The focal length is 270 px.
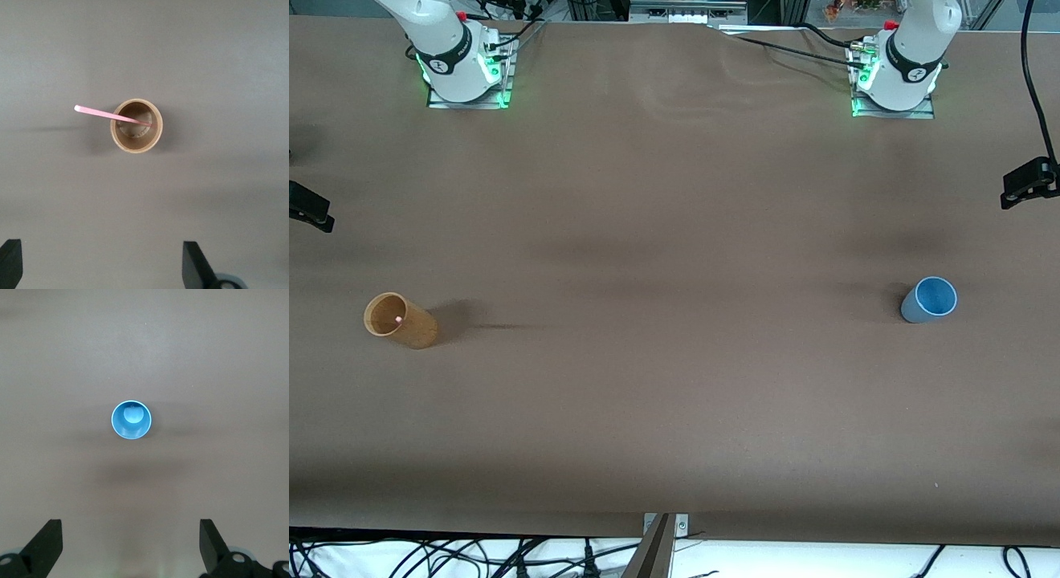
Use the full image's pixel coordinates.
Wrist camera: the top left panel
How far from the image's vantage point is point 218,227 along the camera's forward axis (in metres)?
0.581

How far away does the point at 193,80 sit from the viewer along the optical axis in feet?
1.735

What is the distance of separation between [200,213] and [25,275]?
1.329 feet

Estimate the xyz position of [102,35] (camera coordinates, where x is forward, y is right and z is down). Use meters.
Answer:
(0.506, -0.079, -0.203)

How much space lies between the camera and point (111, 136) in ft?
1.764

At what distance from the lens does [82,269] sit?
0.580m

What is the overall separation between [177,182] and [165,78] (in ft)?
0.682

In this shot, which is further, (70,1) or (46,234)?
(46,234)

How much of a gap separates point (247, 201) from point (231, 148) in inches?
4.60

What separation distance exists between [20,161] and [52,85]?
167mm

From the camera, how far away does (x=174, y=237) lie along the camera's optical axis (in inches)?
22.79

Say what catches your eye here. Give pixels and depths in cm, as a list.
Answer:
- chopstick (107, 115): 40.4 cm

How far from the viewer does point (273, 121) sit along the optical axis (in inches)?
21.68

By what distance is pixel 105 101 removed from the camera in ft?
1.725

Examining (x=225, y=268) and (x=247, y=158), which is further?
(x=225, y=268)

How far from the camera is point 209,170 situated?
0.559m

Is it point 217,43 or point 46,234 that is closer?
point 217,43

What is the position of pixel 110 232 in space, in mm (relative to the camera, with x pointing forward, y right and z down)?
(570, -72, 185)
